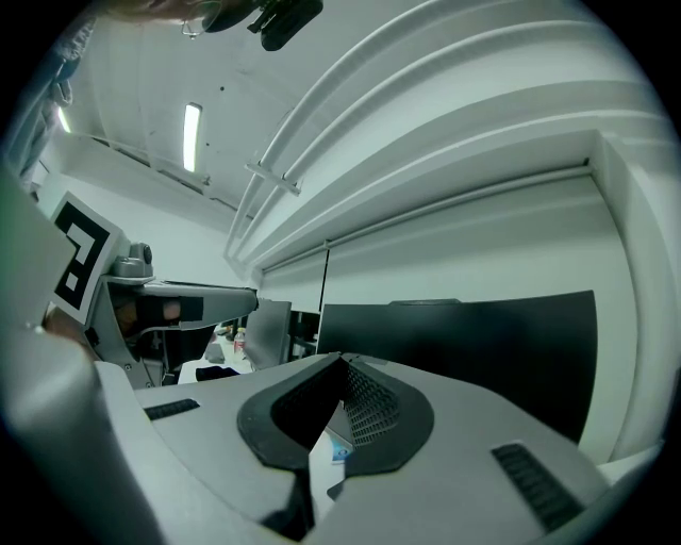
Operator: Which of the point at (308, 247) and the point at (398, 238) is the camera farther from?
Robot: The point at (308, 247)
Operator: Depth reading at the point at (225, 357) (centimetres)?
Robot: 88.1 centimeters
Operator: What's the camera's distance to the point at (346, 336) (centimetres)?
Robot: 34.1 centimeters
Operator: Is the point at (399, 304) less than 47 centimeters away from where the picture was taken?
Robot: Yep
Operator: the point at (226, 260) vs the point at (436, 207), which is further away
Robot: The point at (226, 260)
